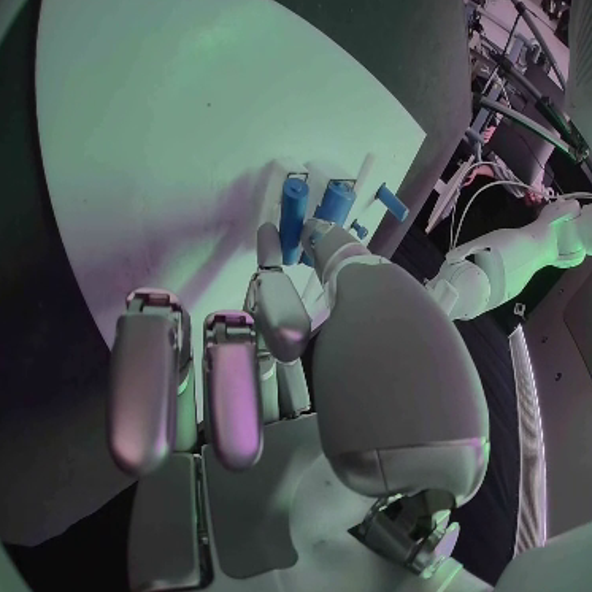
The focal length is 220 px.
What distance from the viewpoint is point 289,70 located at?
0.084 m

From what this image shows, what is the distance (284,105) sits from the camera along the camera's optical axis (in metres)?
0.096

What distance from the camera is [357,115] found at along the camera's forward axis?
13.7 cm

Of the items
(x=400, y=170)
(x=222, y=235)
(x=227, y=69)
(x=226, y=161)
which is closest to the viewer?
(x=227, y=69)

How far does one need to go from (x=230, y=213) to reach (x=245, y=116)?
46mm

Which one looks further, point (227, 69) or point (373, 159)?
point (373, 159)

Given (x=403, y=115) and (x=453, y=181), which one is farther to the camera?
(x=453, y=181)

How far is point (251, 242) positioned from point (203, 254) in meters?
0.038

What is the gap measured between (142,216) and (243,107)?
61mm

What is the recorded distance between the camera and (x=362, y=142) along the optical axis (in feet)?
0.537

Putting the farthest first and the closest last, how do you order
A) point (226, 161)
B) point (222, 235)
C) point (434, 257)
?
point (434, 257)
point (222, 235)
point (226, 161)

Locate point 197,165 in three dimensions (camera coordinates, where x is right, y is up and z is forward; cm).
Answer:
(-4.6, 4.8, 8.6)

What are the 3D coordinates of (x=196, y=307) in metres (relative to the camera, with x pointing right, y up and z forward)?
(-0.073, -0.007, 0.147)

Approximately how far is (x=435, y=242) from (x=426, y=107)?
2379 millimetres

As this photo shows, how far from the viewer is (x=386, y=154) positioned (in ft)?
0.679

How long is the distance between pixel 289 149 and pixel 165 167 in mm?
73

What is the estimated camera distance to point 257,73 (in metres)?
0.076

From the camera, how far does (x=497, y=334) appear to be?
164.2 cm

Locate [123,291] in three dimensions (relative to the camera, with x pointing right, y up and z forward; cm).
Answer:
(-9.2, 0.2, 9.2)

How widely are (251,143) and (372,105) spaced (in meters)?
0.112

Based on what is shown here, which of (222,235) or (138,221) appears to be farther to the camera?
(222,235)

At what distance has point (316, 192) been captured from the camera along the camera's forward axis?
5.51 inches

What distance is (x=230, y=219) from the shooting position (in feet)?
0.401
